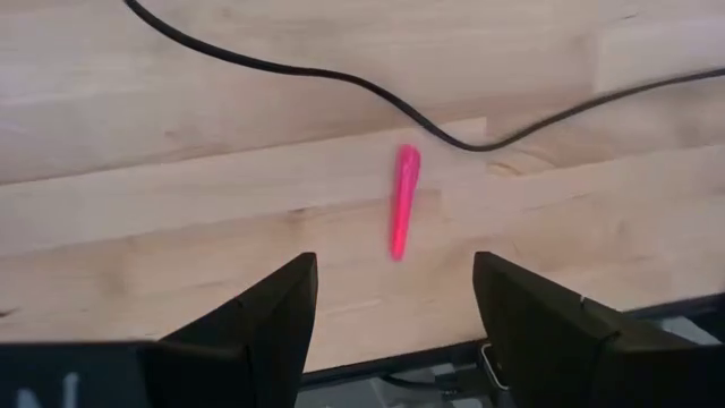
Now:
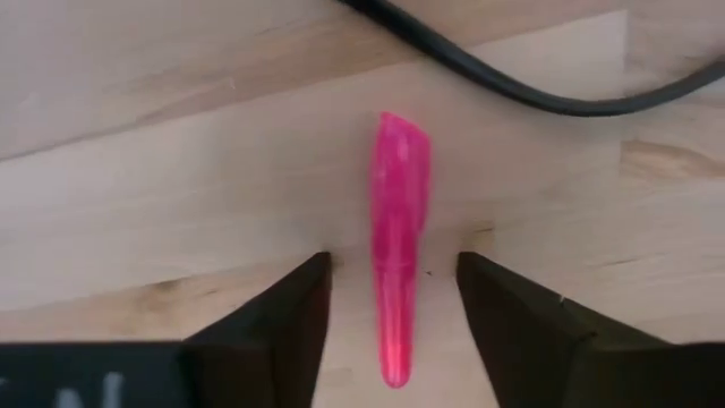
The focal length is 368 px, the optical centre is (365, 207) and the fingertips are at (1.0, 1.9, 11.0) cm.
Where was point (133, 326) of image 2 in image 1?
[279, 231]
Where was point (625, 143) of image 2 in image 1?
[487, 162]
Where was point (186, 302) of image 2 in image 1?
[309, 218]
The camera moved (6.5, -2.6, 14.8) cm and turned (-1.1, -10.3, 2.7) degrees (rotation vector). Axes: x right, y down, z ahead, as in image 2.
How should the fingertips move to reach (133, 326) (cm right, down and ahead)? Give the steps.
Match in image 1: (279, 231)
Lens distortion: small
Without the rotation = (279, 231) rotated by (1.1, 10.3, -2.7) degrees = (348, 226)
Parallax in x = 348 - 133 = 215 px
Pixels from centre = 348 - 365 = -17 px
Depth = (focal length * move right - pixels from centre * move ahead) / parallax = (368 * 6.5 - (-17) * 14.8) / 215 = (2392 - (-251.6)) / 215 = 2643.6 / 215 = 12.3 cm
Right of the camera = (x - centre x) * depth / focal length = (133 - 365) * 12.3 / 368 = -7.8 cm
Down from the camera = (y - centre y) * depth / focal length = (326 - 207) * 12.3 / 368 = 4.0 cm
Offset = (right, down, depth) - fingertips = (-7.8, 4.0, 12.3) - (1.0, 1.9, 11.0) = (-8.8, 2.1, 1.3) cm
If I closed now, would that point be between the fingertips? no
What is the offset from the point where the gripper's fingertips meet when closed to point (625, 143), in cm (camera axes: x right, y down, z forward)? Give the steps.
Match in image 1: (487, 162)
Lens distortion: small
Without the rotation = (487, 162) rotated by (1.1, 10.3, -2.7) degrees = (564, 143)
Parallax in x = 564 - 625 = -61 px
Pixels from centre = 564 - 365 = 199 px
Depth = (focal length * move right - pixels from centre * move ahead) / parallax = (368 * 6.5 - 199 * 14.8) / (-61) = (2392 - 2945.2) / (-61) = -553.2 / (-61) = 9.1 cm
Right of the camera = (x - centre x) * depth / focal length = (625 - 365) * 9.1 / 368 = 6.4 cm
Down from the camera = (y - centre y) * depth / focal length = (143 - 207) * 9.1 / 368 = -1.6 cm
Offset = (right, down, depth) - fingertips = (6.4, -1.6, 9.1) - (1.0, 1.9, 11.0) = (5.4, -3.5, -1.9) cm
If I closed now, would that point be between the fingertips? no
